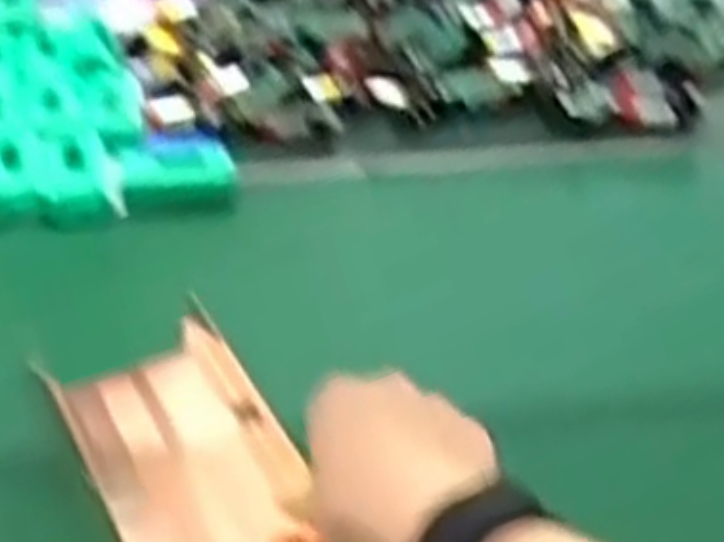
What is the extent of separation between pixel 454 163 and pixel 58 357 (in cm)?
25.4

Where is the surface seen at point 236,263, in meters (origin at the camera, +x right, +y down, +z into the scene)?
(-0.074, -0.005, 0.770)

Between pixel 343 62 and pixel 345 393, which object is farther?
pixel 343 62

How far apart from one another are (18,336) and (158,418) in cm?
15.5

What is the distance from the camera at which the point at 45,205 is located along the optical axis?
28.50 inches

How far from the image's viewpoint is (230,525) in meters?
0.57

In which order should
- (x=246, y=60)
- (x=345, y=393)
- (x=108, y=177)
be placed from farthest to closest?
1. (x=246, y=60)
2. (x=108, y=177)
3. (x=345, y=393)

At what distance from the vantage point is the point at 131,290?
0.75 meters

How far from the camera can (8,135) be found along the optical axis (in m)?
0.75

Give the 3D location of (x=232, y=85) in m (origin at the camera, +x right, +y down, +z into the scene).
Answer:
(-0.080, -0.114, 0.802)

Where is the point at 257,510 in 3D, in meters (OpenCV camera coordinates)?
(-0.046, 0.106, 0.579)

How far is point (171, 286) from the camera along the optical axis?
0.76 m

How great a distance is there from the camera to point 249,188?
2.484ft

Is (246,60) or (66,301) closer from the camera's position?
(66,301)

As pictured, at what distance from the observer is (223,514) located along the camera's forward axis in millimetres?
574

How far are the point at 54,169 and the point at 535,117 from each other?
0.29m

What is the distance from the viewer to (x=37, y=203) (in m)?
0.72

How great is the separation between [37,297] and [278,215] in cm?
14.7

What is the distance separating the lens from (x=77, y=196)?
2.381 feet

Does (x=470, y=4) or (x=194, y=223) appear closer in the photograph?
(x=194, y=223)

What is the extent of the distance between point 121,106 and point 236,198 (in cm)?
9.4

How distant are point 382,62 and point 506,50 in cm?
7.9

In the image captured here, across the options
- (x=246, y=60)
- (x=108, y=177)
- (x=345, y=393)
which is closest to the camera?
(x=345, y=393)
